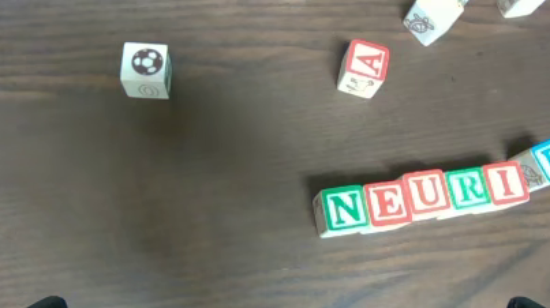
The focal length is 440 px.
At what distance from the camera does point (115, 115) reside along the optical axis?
0.330 meters

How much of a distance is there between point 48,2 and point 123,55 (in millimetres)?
98

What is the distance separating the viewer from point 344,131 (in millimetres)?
345

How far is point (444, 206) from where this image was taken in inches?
11.89

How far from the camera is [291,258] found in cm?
30.9

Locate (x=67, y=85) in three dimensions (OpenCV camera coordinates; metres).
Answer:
(-0.154, -0.051, 0.333)

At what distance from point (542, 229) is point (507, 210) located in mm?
31

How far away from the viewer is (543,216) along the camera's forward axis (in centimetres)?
34.0

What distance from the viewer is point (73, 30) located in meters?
0.348

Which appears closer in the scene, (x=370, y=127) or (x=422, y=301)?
(x=422, y=301)

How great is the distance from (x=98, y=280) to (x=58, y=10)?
21.3 cm

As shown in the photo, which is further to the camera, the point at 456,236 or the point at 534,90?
the point at 534,90

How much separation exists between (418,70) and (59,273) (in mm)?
311

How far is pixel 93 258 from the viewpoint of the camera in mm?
296

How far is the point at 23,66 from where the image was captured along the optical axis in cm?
33.4

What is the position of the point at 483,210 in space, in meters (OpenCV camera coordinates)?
(0.151, 0.041, 0.316)

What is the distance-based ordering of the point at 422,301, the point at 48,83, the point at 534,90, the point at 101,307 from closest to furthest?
the point at 101,307
the point at 422,301
the point at 48,83
the point at 534,90

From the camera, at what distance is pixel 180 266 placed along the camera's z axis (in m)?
0.300

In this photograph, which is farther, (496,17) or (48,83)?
(496,17)

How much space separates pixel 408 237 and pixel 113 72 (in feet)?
0.832

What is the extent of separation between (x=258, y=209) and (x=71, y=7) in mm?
218

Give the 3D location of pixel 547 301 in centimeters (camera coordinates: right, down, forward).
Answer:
(20.2, 11.0, 31.9)

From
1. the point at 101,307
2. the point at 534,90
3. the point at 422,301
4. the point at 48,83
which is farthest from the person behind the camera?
the point at 534,90
